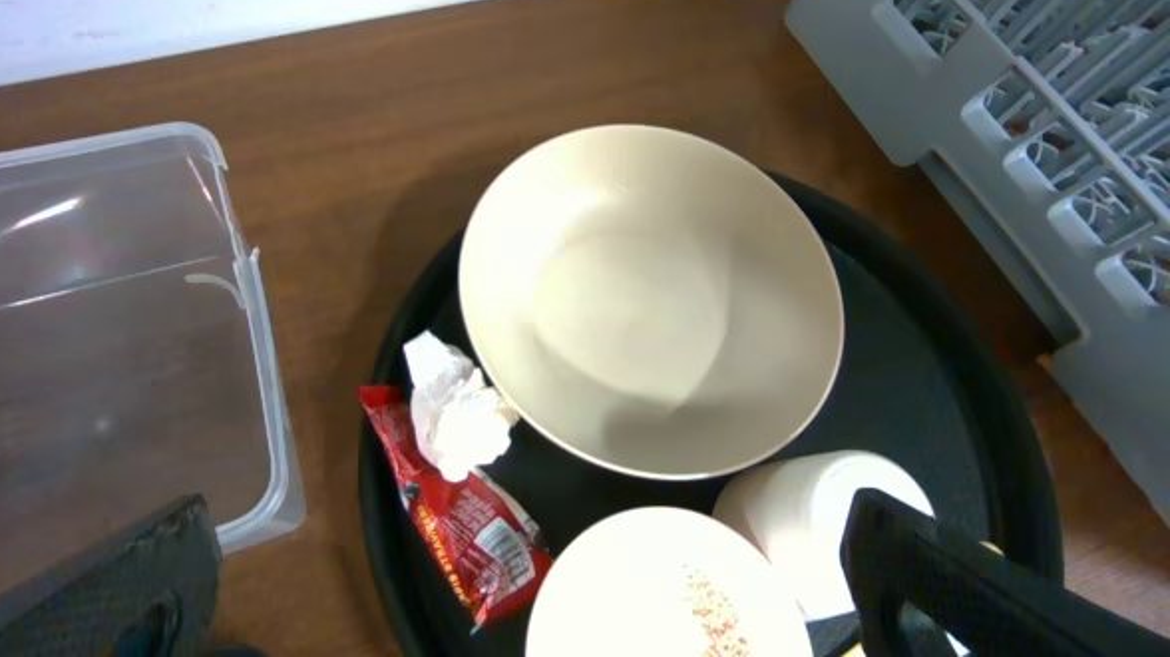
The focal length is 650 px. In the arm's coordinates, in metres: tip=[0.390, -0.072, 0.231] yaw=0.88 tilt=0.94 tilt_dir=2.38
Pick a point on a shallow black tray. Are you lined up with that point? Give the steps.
Shallow black tray: pixel (924, 407)
Going straight down, the gripper lands at: (487, 598)
Error right in the picture ≈ 0.253 m
Error up in the picture ≈ 0.105 m
Picture right, in the arm's axes = (cos(yaw), sin(yaw)) = (cos(0.88), sin(0.88)) = (0.637, 0.771)
Picture up, in the arm's axes = (-sin(yaw), cos(yaw)) = (-0.771, 0.637)
Move = error right × picture right + error up × picture up = 0.253 × (0.637, 0.771) + 0.105 × (-0.771, 0.637) = (0.080, 0.262) m
Target = tip + move = (0.390, -0.072) + (0.080, 0.262) = (0.470, 0.190) m
Distance to move = √(0.080² + 0.262²) = 0.274 m
Lined up (within 0.02 m)? 0.274 ≥ 0.02, so no
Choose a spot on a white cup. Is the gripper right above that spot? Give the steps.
White cup: pixel (782, 504)
Going straight down, the gripper lands at: (487, 598)
Error right in the picture ≈ 0.126 m
Error up in the picture ≈ 0.036 m
Picture right, in the arm's axes = (cos(yaw), sin(yaw)) = (cos(0.88), sin(0.88)) = (0.637, 0.771)
Picture up, in the arm's axes = (-sin(yaw), cos(yaw)) = (-0.771, 0.637)
Move = error right × picture right + error up × picture up = 0.126 × (0.637, 0.771) + 0.036 × (-0.771, 0.637) = (0.053, 0.120) m
Target = tip + move = (0.390, -0.072) + (0.053, 0.120) = (0.443, 0.048) m
Distance to move = √(0.053² + 0.120²) = 0.131 m
Lined up (within 0.02 m)? 0.131 ≥ 0.02, so no
